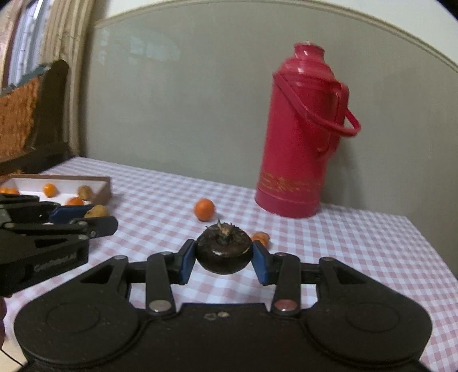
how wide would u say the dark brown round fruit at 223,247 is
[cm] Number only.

3.4

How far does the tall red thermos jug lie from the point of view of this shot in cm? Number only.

37.0

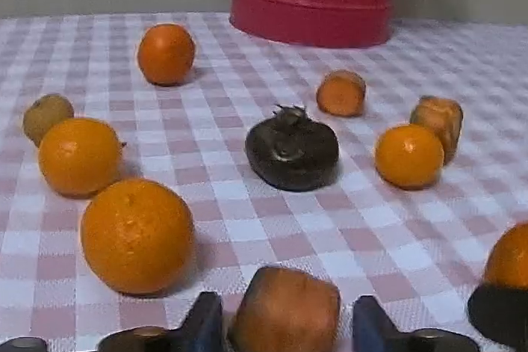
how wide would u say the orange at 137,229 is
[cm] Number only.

3.6

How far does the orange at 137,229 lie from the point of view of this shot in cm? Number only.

16.4

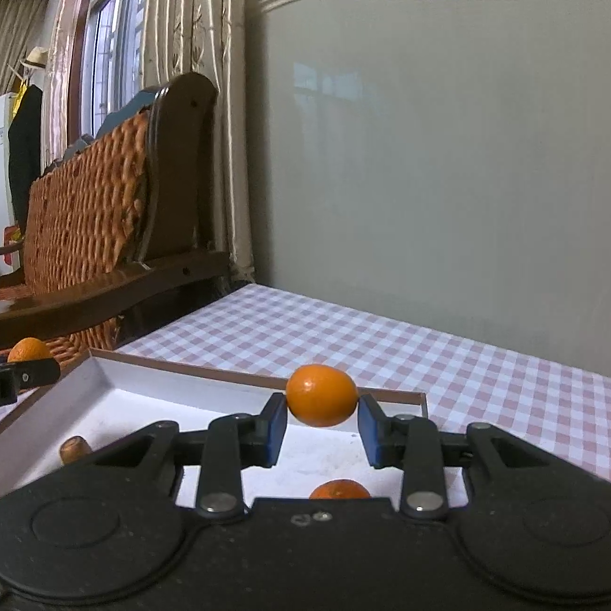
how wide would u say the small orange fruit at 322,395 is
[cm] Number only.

2.8

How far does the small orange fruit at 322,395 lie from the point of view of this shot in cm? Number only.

13.1

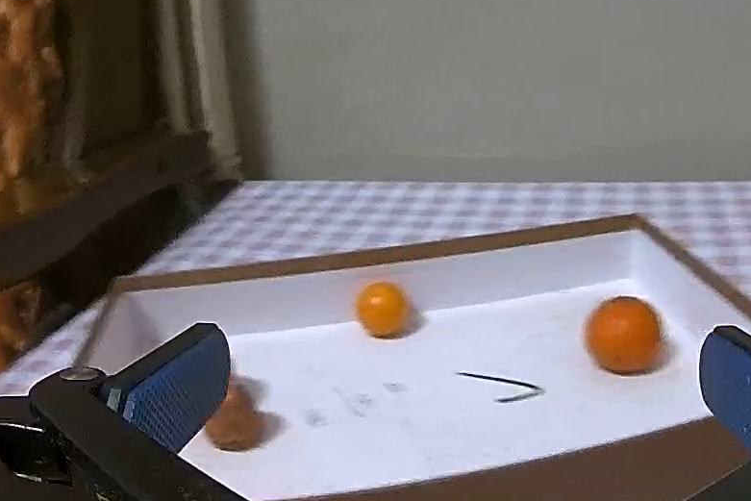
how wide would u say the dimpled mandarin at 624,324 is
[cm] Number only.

3.8

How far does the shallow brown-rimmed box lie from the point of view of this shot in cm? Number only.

23.3

